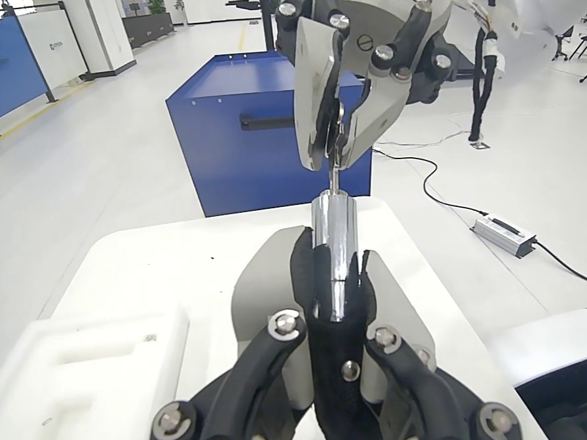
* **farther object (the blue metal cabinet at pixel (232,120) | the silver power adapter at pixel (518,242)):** The silver power adapter.
